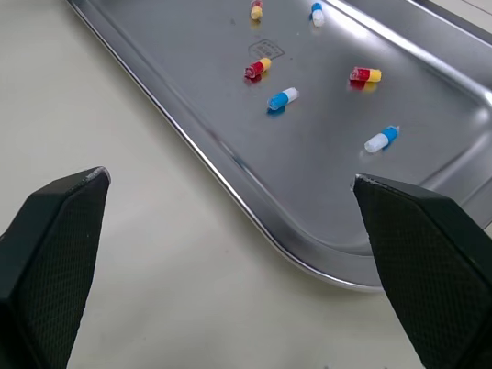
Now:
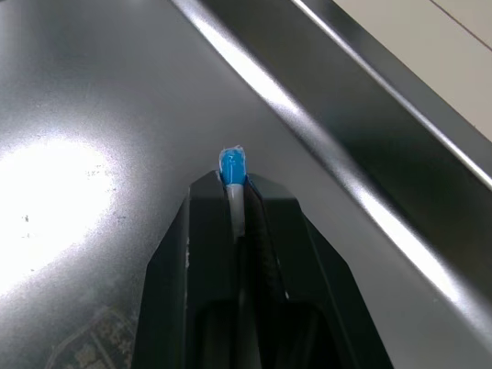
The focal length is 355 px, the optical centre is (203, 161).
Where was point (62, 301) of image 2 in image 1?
[253, 42]
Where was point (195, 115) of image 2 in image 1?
[291, 2]
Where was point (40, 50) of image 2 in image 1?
out of view
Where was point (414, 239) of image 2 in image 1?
[386, 34]
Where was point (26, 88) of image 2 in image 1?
out of view
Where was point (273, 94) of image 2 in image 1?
out of view
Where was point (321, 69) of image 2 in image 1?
out of view
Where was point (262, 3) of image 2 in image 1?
out of view
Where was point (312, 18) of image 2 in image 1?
out of view
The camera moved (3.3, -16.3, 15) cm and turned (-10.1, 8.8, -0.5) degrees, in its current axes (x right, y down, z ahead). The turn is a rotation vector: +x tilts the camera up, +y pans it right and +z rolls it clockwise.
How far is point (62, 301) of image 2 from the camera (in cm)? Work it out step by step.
Match in image 1: (253, 42)
Lens distortion: small
With the camera's turn undone = (253, 42) rotated by (10.1, -8.8, 0.5) degrees = (201, -31)
Parallax in y = -31 - 301 = -332 px
Pixels from centre = -31 - 161 = -192 px
Depth = (focal length · move down - pixels from centre · move ahead) / parallax = (355 · (-16.3) - (-192) · 15) / (-332) = (-5786.5 - (-2880)) / (-332) = -2906.5 / (-332) = 8.8 cm
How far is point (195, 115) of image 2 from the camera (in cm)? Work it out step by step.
Match in image 1: (291, 2)
Lens distortion: small
With the camera's turn undone = (291, 2) rotated by (10.1, -8.8, 0.5) degrees = (242, -74)
Parallax in y = -74 - 115 = -189 px
Pixels from centre = -74 - 161 = -235 px
Depth = (focal length · move down - pixels from centre · move ahead) / parallax = (355 · (-16.3) - (-235) · 15) / (-189) = (-5786.5 - (-3525)) / (-189) = -2261.5 / (-189) = 12.0 cm
